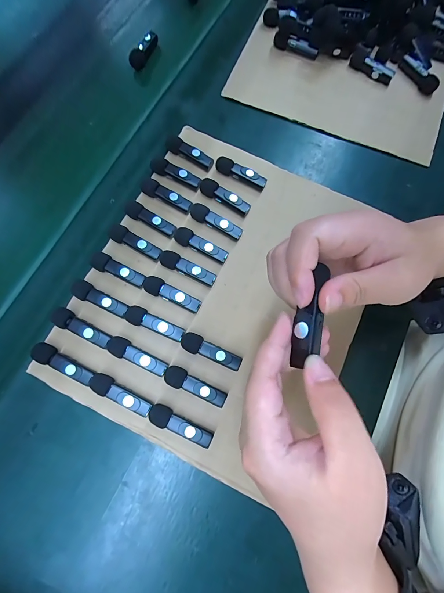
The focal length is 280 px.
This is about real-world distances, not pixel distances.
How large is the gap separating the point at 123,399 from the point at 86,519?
0.371 feet

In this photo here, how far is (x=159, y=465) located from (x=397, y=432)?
10.06 inches

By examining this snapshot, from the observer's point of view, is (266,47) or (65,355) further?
(266,47)

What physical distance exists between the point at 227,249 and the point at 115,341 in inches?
6.31

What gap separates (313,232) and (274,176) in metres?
0.23

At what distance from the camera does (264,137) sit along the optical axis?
0.38 metres

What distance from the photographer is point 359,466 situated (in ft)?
0.44

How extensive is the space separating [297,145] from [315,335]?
1.011ft

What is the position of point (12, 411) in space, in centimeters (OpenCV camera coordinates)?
(-20.9, 11.5, 28.3)

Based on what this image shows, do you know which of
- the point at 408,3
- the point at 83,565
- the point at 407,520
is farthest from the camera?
the point at 408,3

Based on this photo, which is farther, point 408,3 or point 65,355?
point 408,3

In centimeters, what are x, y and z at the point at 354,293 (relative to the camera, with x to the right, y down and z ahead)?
(7.8, -0.2, 16.7)

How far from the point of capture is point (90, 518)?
10.43 inches

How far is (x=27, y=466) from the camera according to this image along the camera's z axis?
0.27 metres

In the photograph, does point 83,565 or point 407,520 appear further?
point 83,565

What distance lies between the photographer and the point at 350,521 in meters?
0.14

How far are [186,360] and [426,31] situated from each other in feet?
1.80

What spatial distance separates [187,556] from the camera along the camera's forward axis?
262 mm

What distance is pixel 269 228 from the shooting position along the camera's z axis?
34.0 cm

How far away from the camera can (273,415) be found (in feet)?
0.49

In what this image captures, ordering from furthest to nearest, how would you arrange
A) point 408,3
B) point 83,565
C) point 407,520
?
point 408,3
point 83,565
point 407,520

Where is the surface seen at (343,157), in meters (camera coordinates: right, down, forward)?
(0.158, -0.180, 0.368)

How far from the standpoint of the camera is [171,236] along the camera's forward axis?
1.066 feet
